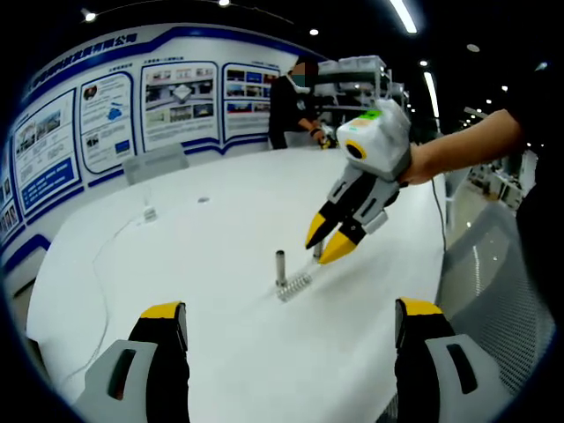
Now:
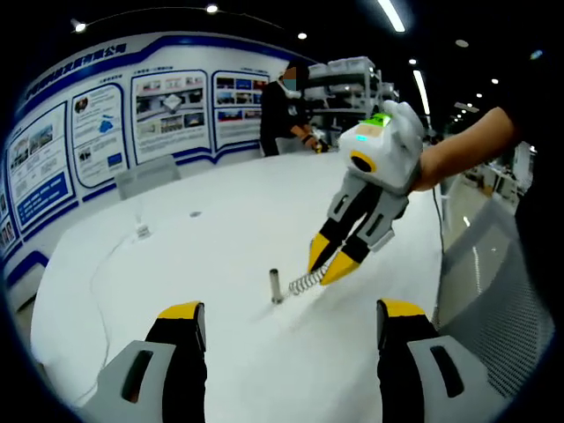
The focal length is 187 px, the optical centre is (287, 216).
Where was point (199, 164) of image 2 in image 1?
[207, 154]
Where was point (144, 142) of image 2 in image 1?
[153, 130]
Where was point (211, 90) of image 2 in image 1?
[222, 82]
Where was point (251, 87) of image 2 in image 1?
[261, 81]
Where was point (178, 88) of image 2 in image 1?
[188, 79]
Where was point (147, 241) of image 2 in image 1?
[153, 224]
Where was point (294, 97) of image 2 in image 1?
[303, 92]
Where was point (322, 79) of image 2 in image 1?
[332, 76]
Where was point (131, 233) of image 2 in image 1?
[138, 216]
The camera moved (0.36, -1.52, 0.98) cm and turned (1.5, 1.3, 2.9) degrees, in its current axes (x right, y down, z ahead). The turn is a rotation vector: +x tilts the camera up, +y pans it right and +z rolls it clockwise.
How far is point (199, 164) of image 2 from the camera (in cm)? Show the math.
Match in image 1: (207, 154)
Lens distortion: too large to triangulate
Depth ≈ 205.9 cm
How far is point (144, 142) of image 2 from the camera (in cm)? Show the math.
Match in image 1: (153, 130)
Lens distortion: too large to triangulate
Depth ≈ 145.2 cm
